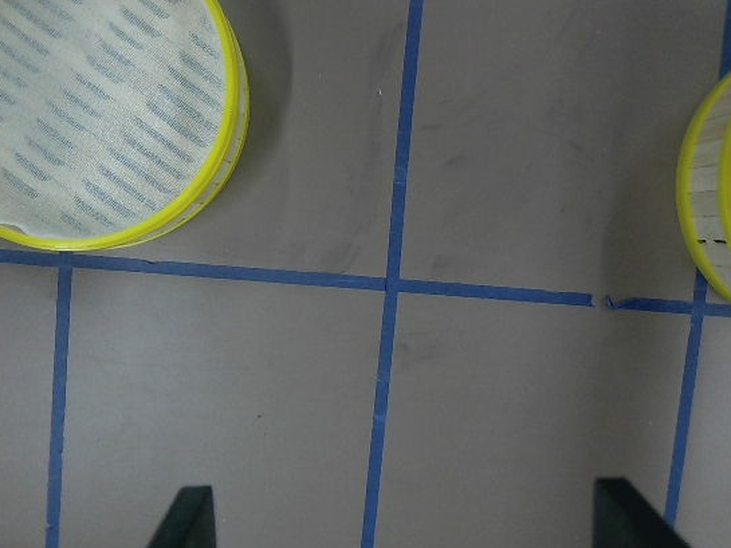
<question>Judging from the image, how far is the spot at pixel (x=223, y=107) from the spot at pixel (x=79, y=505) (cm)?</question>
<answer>The distance separating the spot at pixel (x=223, y=107) and the spot at pixel (x=79, y=505) is roughly 32.7 centimeters.</answer>
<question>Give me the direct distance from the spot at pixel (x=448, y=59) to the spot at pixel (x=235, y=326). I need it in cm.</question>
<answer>In the real scene, the spot at pixel (x=448, y=59) and the spot at pixel (x=235, y=326) are separated by 25.4 centimeters, point to point.</answer>
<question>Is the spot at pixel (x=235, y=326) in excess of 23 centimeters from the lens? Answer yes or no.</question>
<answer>yes</answer>
